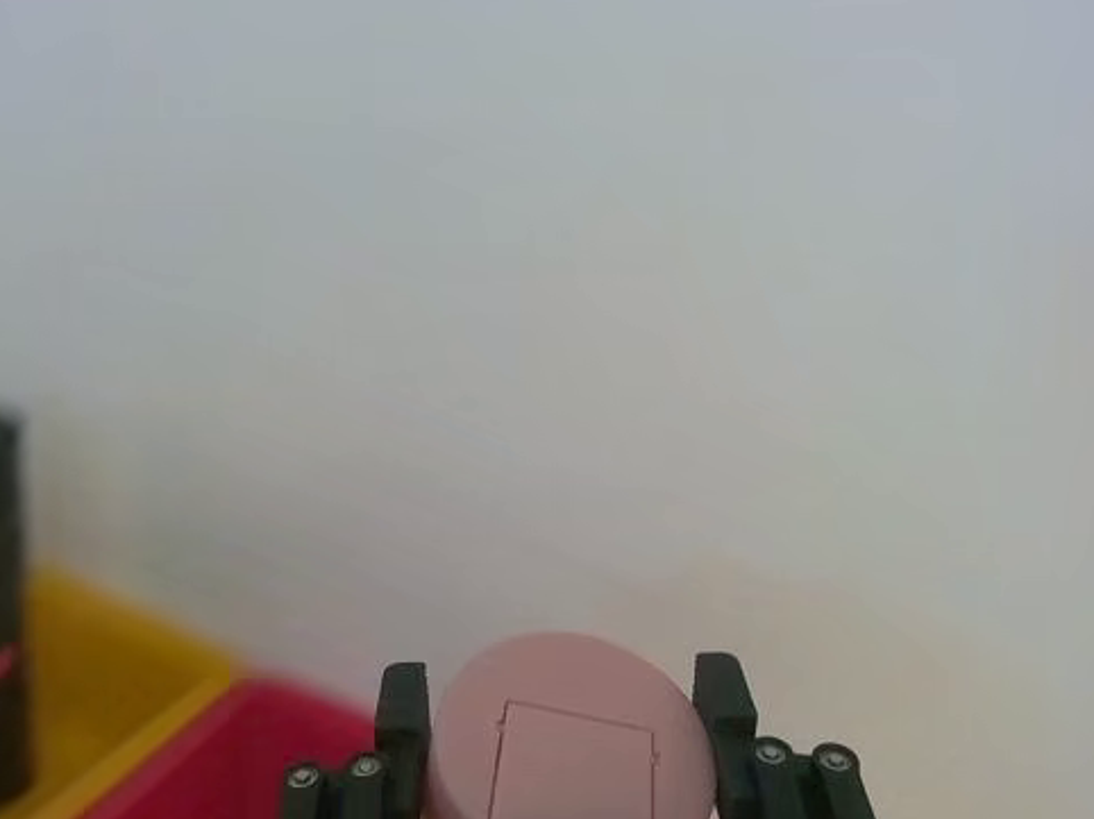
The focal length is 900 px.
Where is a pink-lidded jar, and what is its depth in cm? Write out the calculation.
Pixel: (557, 754)
Edges: (434, 754), (711, 754)
Apparent size = 711 − 434 = 277 px
Actual size ≈ 4.4 cm
Distance = focal length × actual size ÷ apparent size = 900 × 4.4 ÷ 277 = 14.3 cm
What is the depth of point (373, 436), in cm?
31.6
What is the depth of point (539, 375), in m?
0.28
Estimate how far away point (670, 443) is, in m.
0.27
